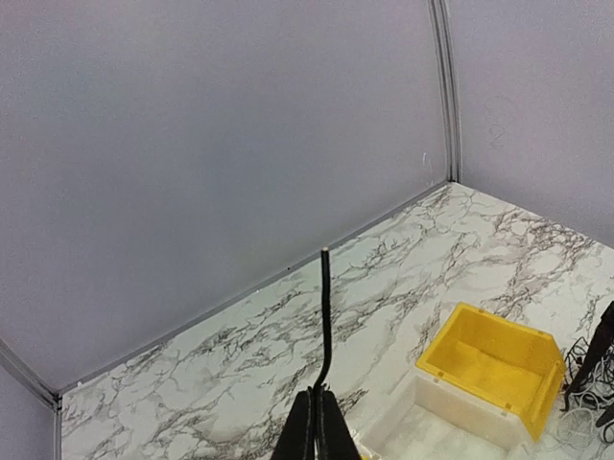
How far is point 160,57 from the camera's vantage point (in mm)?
425

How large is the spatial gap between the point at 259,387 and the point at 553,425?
1.393 feet

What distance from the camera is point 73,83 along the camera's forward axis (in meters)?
0.368

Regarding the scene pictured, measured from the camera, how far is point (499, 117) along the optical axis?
0.658 metres

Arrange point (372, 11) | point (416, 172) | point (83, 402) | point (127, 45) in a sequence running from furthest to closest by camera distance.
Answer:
point (416, 172) → point (372, 11) → point (83, 402) → point (127, 45)

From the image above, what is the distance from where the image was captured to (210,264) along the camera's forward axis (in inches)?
24.14

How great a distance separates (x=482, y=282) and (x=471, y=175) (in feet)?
1.387

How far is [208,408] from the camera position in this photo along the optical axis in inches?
17.37

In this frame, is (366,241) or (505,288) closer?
(505,288)

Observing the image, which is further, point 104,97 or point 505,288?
point 505,288

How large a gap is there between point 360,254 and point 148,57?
550 mm

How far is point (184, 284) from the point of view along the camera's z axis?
59.9cm

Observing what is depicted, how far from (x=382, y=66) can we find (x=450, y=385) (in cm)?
62.2

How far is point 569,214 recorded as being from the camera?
1.944 ft

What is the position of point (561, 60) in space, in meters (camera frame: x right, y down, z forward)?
(0.496, -0.351, 0.447)

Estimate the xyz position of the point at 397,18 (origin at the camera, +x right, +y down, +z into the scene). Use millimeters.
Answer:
(189, -487, 595)

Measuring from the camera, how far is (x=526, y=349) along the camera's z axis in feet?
1.129
